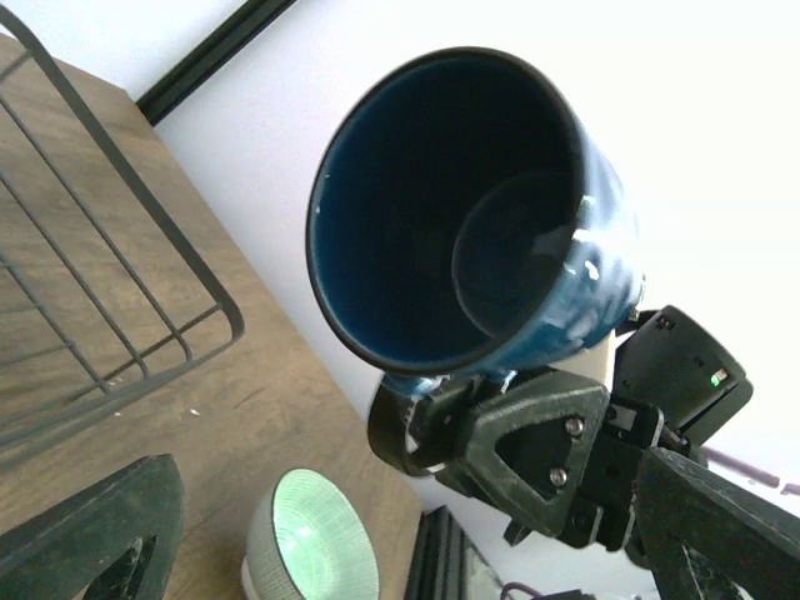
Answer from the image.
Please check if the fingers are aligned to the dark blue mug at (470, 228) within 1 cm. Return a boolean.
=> false
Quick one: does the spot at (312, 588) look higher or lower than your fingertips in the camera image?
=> lower
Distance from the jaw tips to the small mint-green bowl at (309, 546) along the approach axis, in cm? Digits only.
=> 18.9
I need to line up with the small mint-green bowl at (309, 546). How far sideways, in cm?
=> 7.4 to the left
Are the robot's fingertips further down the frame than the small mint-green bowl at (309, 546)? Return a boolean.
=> false
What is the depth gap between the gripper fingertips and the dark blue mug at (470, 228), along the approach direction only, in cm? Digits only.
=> 11.5
